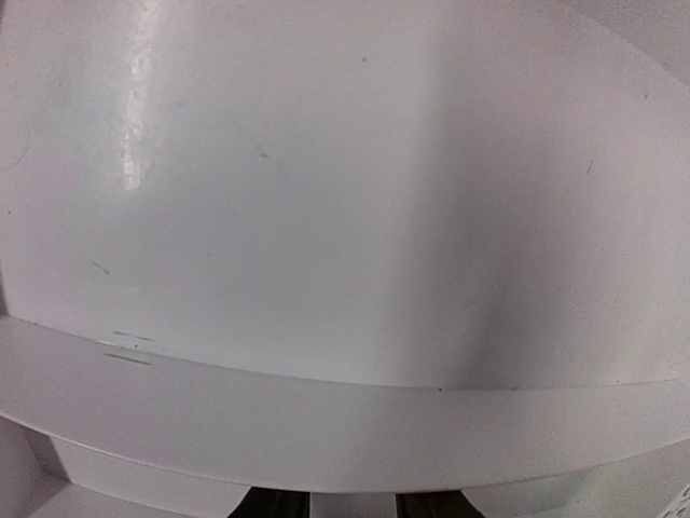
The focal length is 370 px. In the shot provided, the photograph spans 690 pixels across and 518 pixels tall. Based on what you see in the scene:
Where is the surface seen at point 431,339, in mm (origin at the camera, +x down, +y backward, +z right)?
(19, -83, 20)

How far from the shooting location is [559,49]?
2.41 inches

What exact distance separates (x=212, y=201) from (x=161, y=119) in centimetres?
1.9

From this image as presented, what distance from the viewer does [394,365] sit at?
84mm

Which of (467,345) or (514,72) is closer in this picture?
(514,72)

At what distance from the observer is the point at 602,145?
2.74 inches

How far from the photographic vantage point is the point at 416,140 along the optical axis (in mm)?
66

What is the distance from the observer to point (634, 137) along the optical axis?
69mm

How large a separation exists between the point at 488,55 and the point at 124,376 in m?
0.10

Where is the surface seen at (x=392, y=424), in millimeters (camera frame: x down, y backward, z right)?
(37, -75, 10)

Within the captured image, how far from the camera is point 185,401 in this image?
0.07 meters

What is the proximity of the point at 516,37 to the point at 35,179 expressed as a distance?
10.8cm

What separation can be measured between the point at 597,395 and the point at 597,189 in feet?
0.22

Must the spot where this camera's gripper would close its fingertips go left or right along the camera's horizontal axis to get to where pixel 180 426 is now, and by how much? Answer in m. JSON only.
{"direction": "left", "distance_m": 0.034}

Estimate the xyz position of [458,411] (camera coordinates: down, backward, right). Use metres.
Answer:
(0.038, -0.082, 0.028)

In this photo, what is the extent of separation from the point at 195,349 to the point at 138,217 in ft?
0.11

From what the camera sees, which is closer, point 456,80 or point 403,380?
point 456,80

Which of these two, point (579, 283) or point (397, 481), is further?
point (579, 283)

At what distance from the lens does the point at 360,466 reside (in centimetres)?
6.2

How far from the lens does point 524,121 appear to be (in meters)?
0.07

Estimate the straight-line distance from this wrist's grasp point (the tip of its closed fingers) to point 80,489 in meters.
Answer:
0.11

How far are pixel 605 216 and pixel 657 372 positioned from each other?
83mm

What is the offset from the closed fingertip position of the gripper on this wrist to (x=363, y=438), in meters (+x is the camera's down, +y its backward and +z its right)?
(-0.014, 0.023, 0.002)

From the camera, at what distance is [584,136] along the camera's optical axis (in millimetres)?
69

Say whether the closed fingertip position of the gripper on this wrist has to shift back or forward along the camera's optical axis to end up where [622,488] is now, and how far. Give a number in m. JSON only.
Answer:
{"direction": "forward", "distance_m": 0.024}
